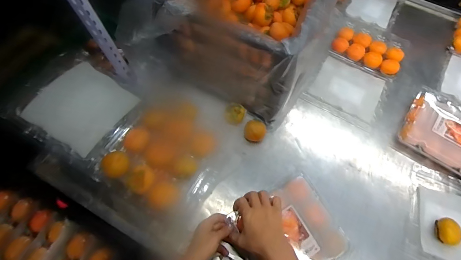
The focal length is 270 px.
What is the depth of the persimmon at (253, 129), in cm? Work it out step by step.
Endpoints: (254, 119), (254, 143)
Physical size ≈ 6.0 cm
Apparent size = 143 - 119 = 24 px
Distance = focal length · physical size / apparent size = 270 · 6.0 / 24 = 67.5 cm
